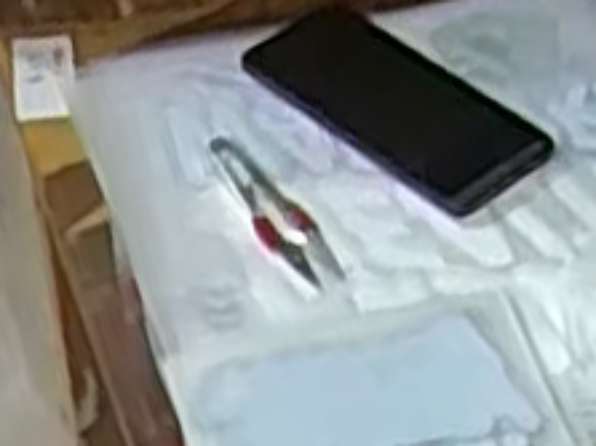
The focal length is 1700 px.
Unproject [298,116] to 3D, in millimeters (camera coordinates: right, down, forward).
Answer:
(0, -55, 878)

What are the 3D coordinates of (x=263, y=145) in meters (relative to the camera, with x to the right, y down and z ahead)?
(-0.018, -0.039, 0.859)

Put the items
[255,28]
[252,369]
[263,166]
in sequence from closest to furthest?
[252,369] → [263,166] → [255,28]

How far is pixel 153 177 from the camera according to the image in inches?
33.21

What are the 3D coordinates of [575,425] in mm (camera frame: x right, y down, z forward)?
(119, 87, 738)

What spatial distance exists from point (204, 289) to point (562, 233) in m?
0.171

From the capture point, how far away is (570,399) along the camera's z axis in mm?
744

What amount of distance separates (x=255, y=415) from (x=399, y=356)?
0.242 ft

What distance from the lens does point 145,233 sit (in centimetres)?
82.0

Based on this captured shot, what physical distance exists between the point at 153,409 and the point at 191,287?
0.216 feet

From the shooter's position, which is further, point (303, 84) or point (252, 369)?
point (303, 84)

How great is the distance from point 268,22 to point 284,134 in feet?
0.341

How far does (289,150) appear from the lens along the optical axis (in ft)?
2.811

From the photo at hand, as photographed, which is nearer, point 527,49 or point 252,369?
point 252,369

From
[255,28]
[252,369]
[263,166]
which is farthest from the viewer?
[255,28]

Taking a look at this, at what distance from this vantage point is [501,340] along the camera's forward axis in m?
0.771

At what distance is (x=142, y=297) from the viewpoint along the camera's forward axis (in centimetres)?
79.2

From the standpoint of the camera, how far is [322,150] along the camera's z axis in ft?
2.811

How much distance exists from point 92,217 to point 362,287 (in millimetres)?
142

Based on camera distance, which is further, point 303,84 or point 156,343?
point 303,84

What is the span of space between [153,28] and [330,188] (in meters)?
0.172

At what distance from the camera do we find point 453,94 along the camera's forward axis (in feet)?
2.934

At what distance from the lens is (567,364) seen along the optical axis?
29.62 inches
